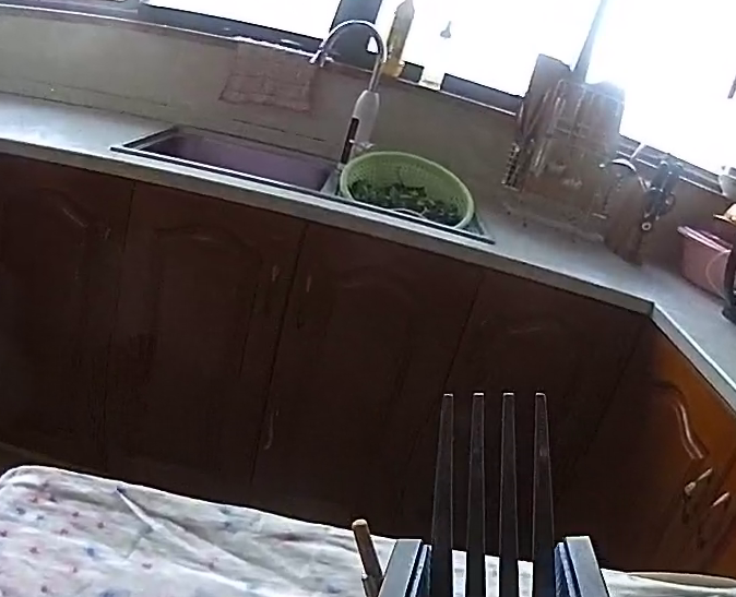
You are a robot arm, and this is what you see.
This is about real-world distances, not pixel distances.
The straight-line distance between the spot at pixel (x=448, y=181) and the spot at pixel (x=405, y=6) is 51 cm.
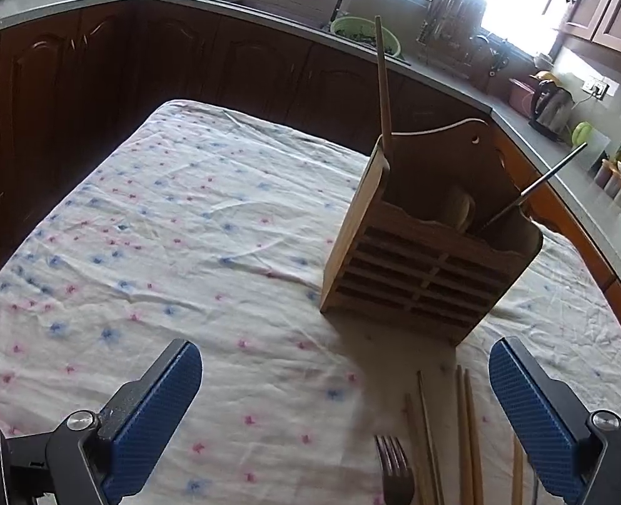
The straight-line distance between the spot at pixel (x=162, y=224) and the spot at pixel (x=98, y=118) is 127 cm.
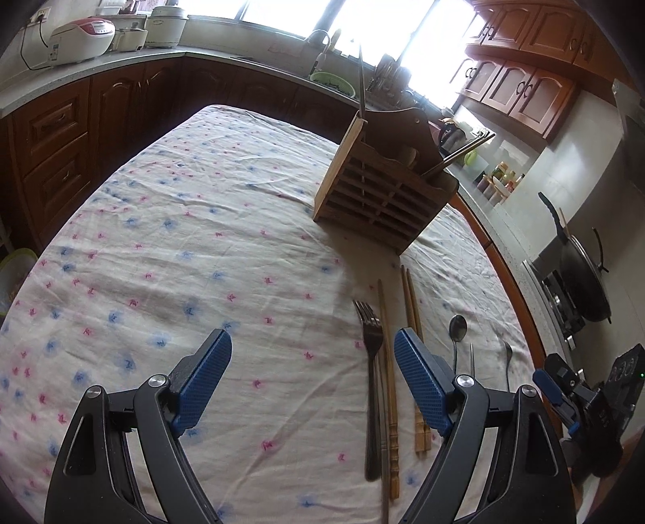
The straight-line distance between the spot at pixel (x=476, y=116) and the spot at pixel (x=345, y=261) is 205 cm.
